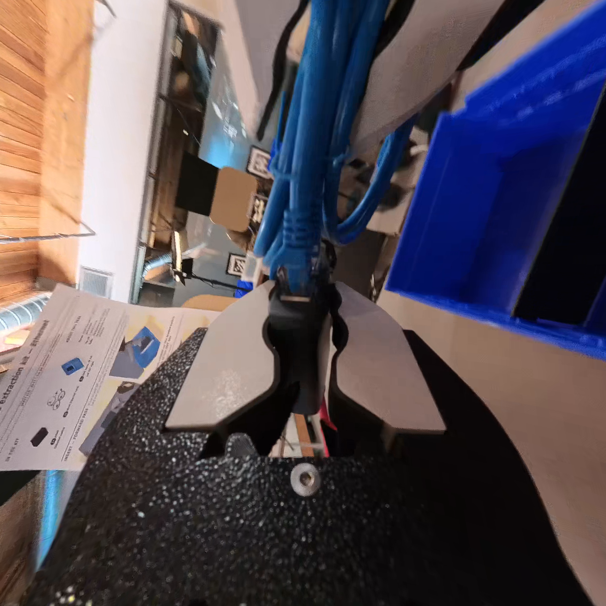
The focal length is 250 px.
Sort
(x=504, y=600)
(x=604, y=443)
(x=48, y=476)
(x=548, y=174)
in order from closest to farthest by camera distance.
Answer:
(x=504, y=600), (x=604, y=443), (x=548, y=174), (x=48, y=476)

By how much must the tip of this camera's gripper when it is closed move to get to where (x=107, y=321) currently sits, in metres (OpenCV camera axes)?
(-0.369, 0.044, 0.336)

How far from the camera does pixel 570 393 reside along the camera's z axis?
0.210 meters

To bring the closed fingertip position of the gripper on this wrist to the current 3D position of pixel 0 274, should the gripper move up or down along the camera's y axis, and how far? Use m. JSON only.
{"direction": "up", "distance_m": 0.303}

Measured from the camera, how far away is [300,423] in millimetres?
688

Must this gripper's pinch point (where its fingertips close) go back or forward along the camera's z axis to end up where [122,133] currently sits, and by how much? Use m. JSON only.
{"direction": "forward", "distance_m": 2.967}

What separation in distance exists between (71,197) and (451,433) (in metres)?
4.422

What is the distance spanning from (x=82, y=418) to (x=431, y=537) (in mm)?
559

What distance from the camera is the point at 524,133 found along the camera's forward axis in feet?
0.887

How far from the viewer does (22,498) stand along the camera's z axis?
357.3 centimetres

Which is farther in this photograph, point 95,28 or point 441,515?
point 95,28

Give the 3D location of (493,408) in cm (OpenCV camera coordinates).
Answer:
(19.7, 10.9, 26.3)

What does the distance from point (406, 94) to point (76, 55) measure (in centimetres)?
453.0

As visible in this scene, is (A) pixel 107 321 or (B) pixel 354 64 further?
(A) pixel 107 321

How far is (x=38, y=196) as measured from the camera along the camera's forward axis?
3013mm

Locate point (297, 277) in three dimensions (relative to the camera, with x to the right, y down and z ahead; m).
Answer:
(-0.002, -0.009, 0.088)

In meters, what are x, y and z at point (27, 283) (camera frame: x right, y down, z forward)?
(-3.408, -0.236, 3.147)

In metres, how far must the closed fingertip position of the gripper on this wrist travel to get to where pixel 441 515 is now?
0.112

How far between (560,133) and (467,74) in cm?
25.8

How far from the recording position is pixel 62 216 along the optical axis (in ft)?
10.357

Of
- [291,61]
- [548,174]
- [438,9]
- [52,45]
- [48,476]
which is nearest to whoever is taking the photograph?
[438,9]

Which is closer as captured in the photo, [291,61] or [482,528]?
[482,528]

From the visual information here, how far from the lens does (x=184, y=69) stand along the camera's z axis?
311.5 cm

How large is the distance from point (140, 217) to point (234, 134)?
5.526 ft

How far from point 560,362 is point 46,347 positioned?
0.674 m

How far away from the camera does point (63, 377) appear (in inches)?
16.63

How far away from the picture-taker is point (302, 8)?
68 millimetres
